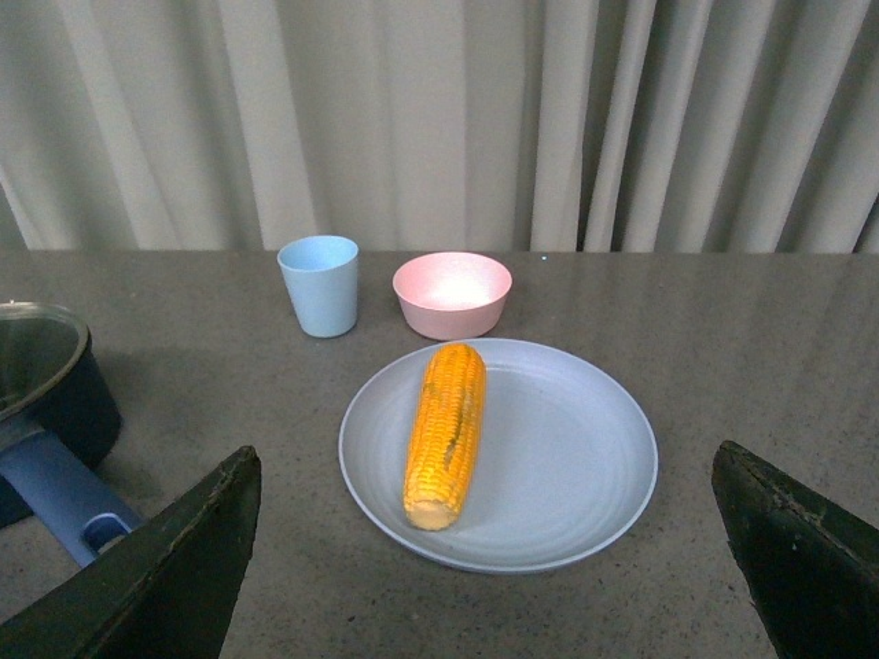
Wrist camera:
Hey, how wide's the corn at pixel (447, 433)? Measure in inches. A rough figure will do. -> The real width of the corn at pixel (447, 433) is roughly 2 in.
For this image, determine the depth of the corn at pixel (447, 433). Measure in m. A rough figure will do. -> The range from the camera to the corn at pixel (447, 433) is 0.37 m.
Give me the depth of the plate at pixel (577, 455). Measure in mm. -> From where the picture was taken, the plate at pixel (577, 455) is about 408 mm away.
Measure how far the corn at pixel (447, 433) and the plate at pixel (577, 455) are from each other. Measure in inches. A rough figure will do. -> The distance separating the corn at pixel (447, 433) and the plate at pixel (577, 455) is roughly 4 in.
